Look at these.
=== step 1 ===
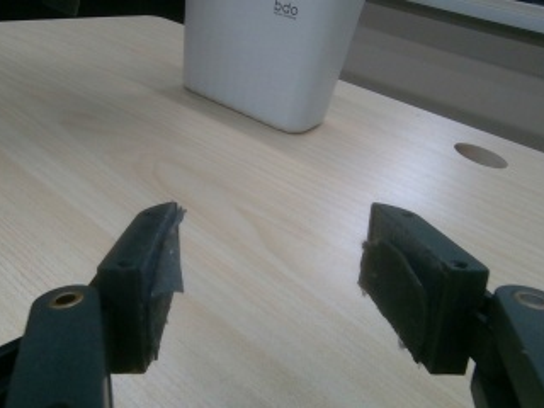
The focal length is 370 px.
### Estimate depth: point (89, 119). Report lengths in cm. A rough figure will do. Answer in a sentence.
The camera is 27 centimetres from point (89, 119).

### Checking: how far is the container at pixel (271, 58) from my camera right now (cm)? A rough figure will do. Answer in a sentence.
Its depth is about 30 centimetres.

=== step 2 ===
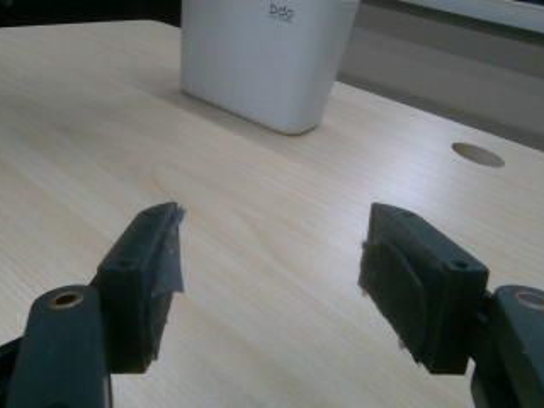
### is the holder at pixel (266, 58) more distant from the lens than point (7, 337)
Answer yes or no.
Yes

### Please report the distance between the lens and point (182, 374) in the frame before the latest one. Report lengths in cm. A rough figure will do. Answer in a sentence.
It's about 14 centimetres away.

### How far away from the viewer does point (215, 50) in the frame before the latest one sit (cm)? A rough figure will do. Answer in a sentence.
I'd estimate 32 centimetres.

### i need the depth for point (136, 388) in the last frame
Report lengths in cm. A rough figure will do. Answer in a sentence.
I'd estimate 13 centimetres.

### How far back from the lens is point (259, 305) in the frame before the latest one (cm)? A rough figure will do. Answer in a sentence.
It's roughly 17 centimetres from the lens.

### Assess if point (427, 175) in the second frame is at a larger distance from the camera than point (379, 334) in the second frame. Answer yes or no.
Yes

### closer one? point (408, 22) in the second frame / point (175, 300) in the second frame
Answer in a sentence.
That's point (175, 300) in the second frame.

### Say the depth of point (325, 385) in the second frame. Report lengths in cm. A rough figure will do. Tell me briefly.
Looks like 15 centimetres.

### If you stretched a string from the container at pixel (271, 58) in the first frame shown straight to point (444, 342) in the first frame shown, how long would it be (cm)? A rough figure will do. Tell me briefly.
Around 27 centimetres.

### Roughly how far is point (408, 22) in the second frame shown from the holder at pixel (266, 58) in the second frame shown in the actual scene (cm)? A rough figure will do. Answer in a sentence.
It comes to 134 centimetres.

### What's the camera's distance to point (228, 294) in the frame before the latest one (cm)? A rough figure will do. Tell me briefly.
About 17 centimetres from the camera.

